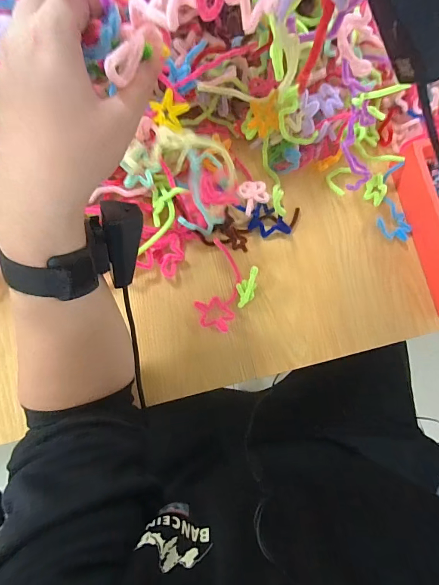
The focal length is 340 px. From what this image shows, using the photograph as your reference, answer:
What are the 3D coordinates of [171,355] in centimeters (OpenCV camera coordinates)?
(-5.9, 7.7, 42.0)

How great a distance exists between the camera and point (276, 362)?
0.432m

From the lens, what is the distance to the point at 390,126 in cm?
49.0

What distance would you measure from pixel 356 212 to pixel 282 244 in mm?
124

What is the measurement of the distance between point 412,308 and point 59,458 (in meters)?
0.448

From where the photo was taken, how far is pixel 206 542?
10.23 inches

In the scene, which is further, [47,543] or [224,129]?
[224,129]

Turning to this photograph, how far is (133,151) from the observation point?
0.396 meters

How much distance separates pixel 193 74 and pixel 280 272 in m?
0.258

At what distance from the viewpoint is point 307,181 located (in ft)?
1.589

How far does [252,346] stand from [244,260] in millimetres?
113

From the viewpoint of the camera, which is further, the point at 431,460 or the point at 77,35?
the point at 431,460

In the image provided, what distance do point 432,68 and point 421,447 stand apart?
0.561 metres

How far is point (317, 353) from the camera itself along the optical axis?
0.436 meters

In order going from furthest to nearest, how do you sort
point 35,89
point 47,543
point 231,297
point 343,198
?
point 343,198, point 231,297, point 47,543, point 35,89

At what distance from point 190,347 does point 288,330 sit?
0.423 ft

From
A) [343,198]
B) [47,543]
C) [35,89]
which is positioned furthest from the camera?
[343,198]

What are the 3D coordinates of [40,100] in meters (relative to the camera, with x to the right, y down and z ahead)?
(-0.099, -0.106, 0.188)

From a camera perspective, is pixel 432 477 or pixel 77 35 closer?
pixel 77 35

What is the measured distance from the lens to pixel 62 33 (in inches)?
7.43

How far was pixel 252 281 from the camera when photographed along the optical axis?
415 mm

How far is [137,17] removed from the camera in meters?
0.231

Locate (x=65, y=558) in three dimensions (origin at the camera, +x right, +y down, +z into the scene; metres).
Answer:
(-0.098, 0.169, 0.217)
